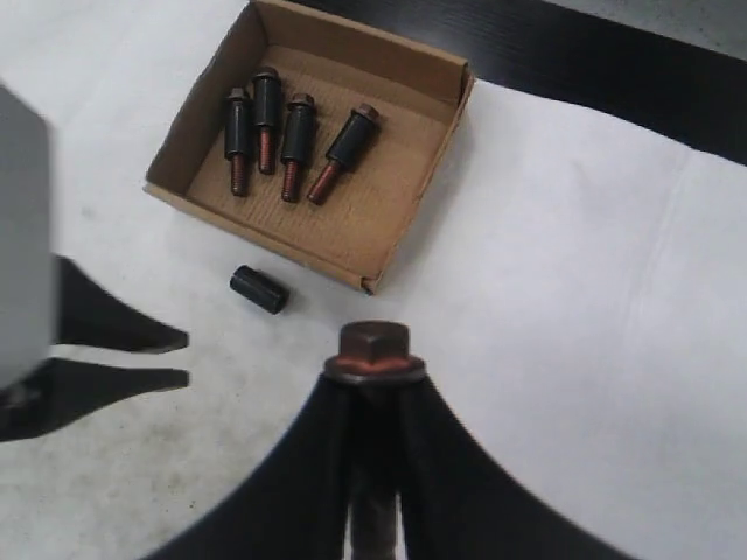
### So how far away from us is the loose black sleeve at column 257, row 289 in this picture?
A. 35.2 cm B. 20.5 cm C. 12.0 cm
A

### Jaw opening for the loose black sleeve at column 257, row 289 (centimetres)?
1.9 cm

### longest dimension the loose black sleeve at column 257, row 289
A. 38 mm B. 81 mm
A

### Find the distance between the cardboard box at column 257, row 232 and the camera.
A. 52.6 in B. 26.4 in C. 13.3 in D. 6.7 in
C

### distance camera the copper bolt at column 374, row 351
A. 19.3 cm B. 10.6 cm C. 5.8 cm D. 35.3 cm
B

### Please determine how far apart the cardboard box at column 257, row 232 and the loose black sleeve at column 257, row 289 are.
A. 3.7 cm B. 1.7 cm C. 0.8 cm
A

